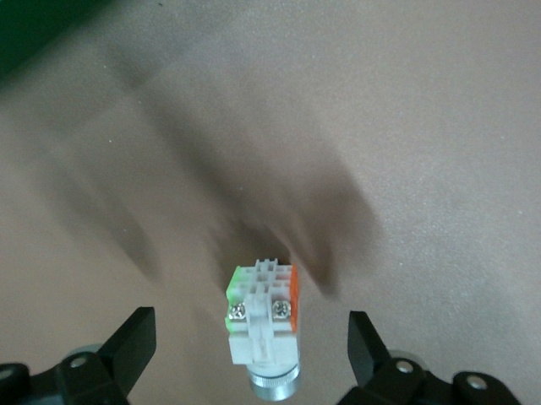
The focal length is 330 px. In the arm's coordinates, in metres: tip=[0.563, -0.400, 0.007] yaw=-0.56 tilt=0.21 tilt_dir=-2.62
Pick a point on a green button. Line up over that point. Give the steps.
Green button: pixel (264, 325)
Spot straight below the gripper: (252, 329)
Error right in the image ≈ 0.009 m
Error up in the image ≈ 0.018 m
Image right, in the arm's axes = (cos(yaw), sin(yaw)) = (cos(-0.56), sin(-0.56)) = (0.847, -0.531)
Image up, in the arm's axes = (-sin(yaw), cos(yaw)) = (0.531, 0.847)
Move = error right × image right + error up × image up = 0.009 × (0.847, -0.531) + 0.018 × (0.531, 0.847) = (0.017, 0.010) m
Goal = tip + move = (0.563, -0.400) + (0.017, 0.010) = (0.580, -0.390) m
Length of the move = √(0.017² + 0.010²) = 0.01972 m
Lined up already (within 0.02 m)? 0.01972 < 0.02, so yes
